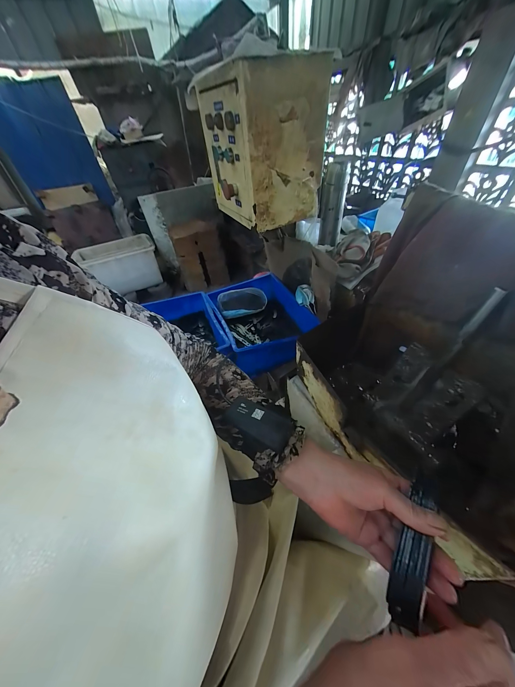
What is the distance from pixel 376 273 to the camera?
60.2 centimetres

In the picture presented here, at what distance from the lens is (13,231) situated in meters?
0.159

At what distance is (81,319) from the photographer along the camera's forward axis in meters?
0.166

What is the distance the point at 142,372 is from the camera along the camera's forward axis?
0.621ft

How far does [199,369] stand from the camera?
300mm

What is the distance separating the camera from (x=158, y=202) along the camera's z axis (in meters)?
2.067

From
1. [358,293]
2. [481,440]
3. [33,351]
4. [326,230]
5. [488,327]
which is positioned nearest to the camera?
[33,351]

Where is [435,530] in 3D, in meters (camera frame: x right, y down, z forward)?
(0.164, 0.173, 0.211)

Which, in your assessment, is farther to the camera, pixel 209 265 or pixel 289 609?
pixel 209 265

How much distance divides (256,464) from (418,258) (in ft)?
1.717

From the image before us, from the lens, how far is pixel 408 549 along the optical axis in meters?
0.217

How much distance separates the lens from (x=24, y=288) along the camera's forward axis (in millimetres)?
145

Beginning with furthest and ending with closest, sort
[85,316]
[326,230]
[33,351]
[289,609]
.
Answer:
[326,230], [289,609], [85,316], [33,351]

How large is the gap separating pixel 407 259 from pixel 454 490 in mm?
495

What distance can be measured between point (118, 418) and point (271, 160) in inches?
23.77

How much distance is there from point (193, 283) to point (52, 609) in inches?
95.91

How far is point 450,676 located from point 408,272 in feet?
1.812

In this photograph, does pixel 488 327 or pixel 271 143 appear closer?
pixel 488 327

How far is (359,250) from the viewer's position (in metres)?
0.632

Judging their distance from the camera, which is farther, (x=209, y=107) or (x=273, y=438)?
(x=209, y=107)

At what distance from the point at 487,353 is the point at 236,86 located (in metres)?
0.663

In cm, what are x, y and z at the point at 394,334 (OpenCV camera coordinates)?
(31.7, -2.0, 52.7)

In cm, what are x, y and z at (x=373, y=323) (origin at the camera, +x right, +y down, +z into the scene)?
(28.2, -4.7, 55.3)
